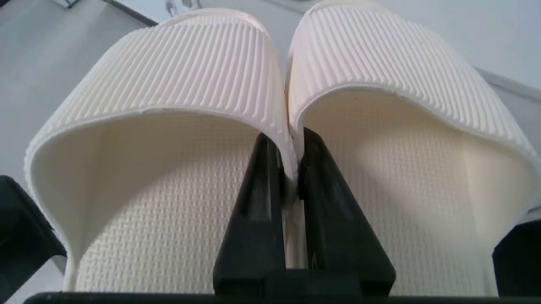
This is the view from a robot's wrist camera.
the spot at x=428, y=13 or the spot at x=187, y=137 nearer camera ... the spot at x=187, y=137
distance the spot at x=428, y=13 to the spot at x=187, y=137 ... 36.3 cm
